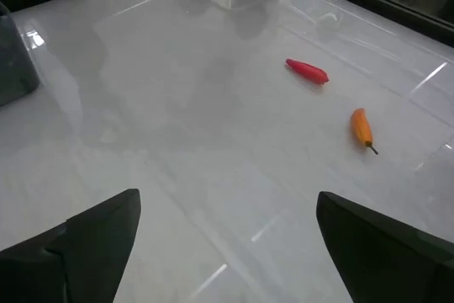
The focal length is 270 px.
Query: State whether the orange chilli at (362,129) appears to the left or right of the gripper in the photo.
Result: right
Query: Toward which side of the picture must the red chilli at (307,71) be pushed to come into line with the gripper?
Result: left
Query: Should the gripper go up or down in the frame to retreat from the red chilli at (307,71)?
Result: down
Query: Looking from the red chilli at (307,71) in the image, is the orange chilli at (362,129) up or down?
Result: down
